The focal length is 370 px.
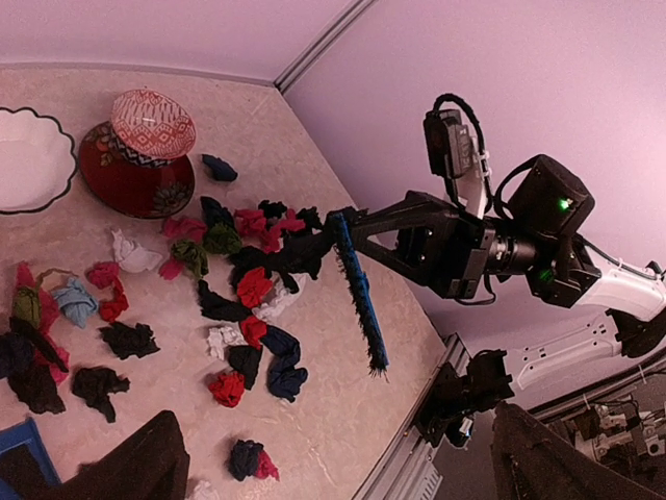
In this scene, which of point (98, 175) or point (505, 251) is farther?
point (98, 175)

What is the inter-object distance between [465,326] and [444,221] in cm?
59.2

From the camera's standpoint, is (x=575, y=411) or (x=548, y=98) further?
(x=575, y=411)

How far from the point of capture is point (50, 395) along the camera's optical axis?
217mm

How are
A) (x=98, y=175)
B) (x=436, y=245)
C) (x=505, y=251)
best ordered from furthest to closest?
(x=98, y=175)
(x=505, y=251)
(x=436, y=245)

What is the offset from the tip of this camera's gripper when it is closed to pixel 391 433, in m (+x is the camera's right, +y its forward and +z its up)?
(0.085, 0.404, -0.222)

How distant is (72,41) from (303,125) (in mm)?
582

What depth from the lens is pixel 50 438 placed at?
0.692 ft

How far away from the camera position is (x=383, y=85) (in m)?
0.748

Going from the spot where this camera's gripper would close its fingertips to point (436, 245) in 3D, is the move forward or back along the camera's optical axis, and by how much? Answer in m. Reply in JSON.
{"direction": "forward", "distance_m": 0.190}

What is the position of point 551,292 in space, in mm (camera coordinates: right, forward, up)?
(215, 320, -41)

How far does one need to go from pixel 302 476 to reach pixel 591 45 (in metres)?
0.850

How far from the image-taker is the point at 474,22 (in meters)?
0.611

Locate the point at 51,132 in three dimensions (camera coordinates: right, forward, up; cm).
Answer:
(-31.1, 30.7, 12.9)

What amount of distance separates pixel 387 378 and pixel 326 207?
1.072ft

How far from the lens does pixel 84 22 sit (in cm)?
37.2

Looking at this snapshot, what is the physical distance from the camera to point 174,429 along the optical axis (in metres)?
0.091

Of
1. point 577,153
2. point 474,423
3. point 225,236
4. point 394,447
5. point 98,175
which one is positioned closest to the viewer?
point 98,175

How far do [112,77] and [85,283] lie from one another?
1.134 ft

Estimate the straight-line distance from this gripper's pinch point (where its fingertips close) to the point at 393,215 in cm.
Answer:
20.7

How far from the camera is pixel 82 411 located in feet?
0.803

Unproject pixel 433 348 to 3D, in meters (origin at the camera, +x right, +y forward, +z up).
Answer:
(0.200, 0.705, -0.197)

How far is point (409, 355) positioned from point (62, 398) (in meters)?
0.545

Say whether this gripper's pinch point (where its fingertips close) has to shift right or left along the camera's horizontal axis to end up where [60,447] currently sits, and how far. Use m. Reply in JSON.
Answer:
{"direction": "left", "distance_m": 0.227}

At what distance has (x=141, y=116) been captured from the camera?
417 millimetres

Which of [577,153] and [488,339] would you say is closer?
[577,153]

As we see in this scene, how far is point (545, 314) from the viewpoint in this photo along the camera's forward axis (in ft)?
2.257
